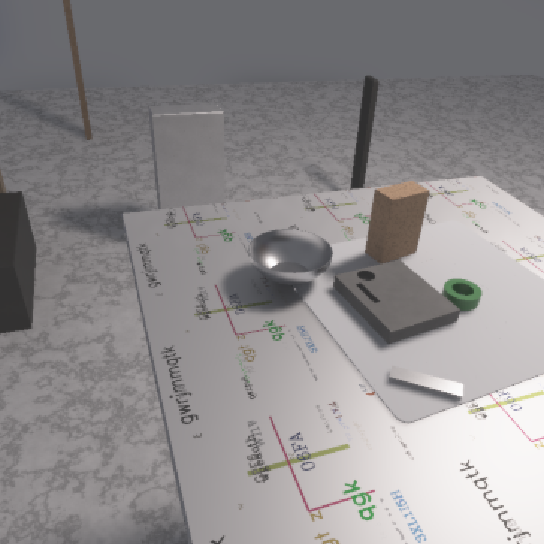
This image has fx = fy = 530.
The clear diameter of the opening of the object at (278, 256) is 124 mm.
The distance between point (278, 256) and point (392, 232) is 183 mm.
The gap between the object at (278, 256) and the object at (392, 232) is 87 mm.
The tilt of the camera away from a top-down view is 56 deg.
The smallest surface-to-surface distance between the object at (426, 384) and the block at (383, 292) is 48 mm.
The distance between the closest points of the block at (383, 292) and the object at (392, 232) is 24 mm.
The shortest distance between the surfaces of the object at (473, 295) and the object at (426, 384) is 161 mm.
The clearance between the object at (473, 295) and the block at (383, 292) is 13 mm.
